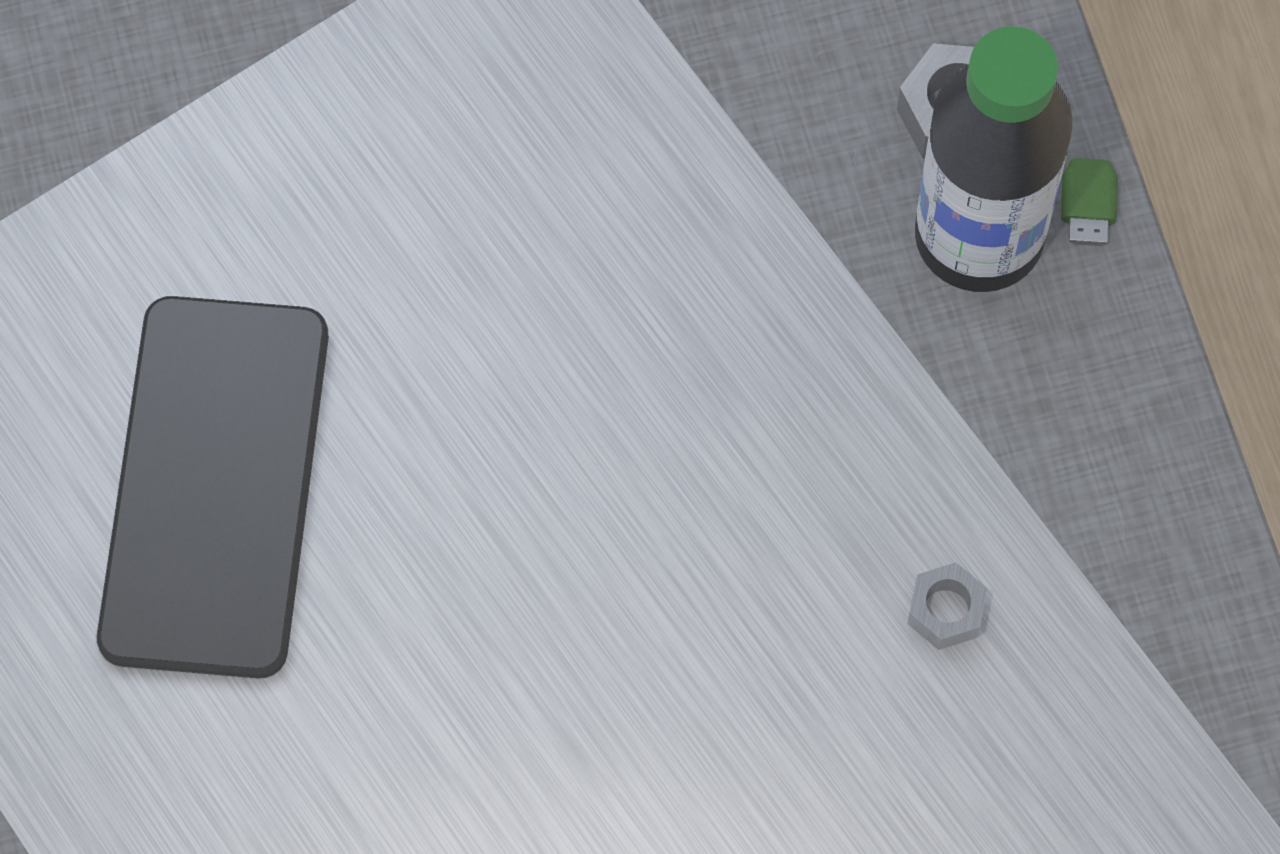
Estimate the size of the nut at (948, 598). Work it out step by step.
True size ~ 3.2 cm
Edges: (938, 649), (956, 563)
Size in the image = sqrt((956 - 938)**2 + (649 - 563)**2) = 88 px
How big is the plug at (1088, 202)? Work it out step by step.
True size ~ 3.3 cm
Edges: (1087, 244), (1091, 159)
Size in the image = sqrt((1091 - 1087)**2 + (244 - 159)**2) = 85 px
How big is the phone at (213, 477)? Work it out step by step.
True size ~ 14.2 cm
Edges: (188, 671), (236, 301)
Size in the image = sqrt((236 - 188)**2 + (671 - 301)**2) = 373 px
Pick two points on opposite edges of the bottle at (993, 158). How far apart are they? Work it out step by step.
True size ~ 4.8 cm
Edges: (927, 145), (1061, 172)
Size in the image = sqrt((1061 - 927)**2 + (172 - 145)**2) = 137 px
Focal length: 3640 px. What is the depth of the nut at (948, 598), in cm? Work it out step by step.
Depth = focal length * true size / size in the image = 3640 * 3.2 / 88 = 132.4 cm
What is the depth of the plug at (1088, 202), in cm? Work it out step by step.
Depth = focal length * true size / size in the image = 3640 * 3.3 / 85 = 141.3 cm
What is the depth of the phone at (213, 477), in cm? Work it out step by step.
Depth = focal length * true size / size in the image = 3640 * 14.2 / 373 = 138.6 cm
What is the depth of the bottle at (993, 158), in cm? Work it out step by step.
Depth = focal length * true size / size in the image = 3640 * 4.8 / 137 = 127.5 cm
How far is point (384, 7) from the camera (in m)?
1.401
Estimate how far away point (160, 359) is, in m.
1.344
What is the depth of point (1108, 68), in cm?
226.5
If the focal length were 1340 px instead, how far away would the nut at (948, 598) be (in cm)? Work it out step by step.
Depth = focal length * true size / size in the image = 1340 * 3.2 / 88 = 48.7 cm
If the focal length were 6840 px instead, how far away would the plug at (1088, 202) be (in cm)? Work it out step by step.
Depth = focal length * true size / size in the image = 6840 * 3.3 / 85 = 265.6 cm
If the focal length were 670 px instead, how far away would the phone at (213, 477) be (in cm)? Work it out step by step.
Depth = focal length * true size / size in the image = 670 * 14.2 / 373 = 25.5 cm
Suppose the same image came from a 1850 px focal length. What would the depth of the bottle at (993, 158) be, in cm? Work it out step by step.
Depth = focal length * true size / size in the image = 1850 * 4.8 / 137 = 64.8 cm
